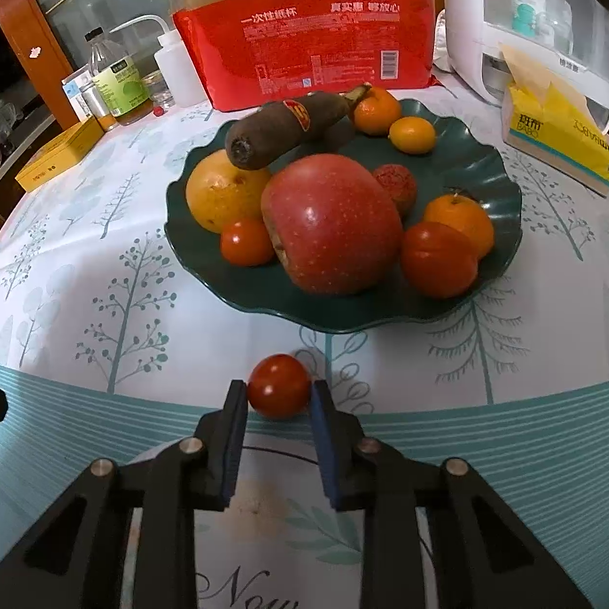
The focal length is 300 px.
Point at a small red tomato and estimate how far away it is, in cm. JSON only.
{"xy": [279, 386], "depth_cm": 11.1}
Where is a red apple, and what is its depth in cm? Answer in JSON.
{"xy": [333, 236], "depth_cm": 10.4}
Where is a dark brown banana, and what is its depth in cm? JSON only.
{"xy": [290, 124], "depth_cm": 13.9}
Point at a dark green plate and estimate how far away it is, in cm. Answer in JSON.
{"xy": [491, 181], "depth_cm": 14.8}
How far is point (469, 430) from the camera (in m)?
0.11
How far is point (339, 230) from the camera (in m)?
0.10
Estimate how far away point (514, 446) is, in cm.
9.6
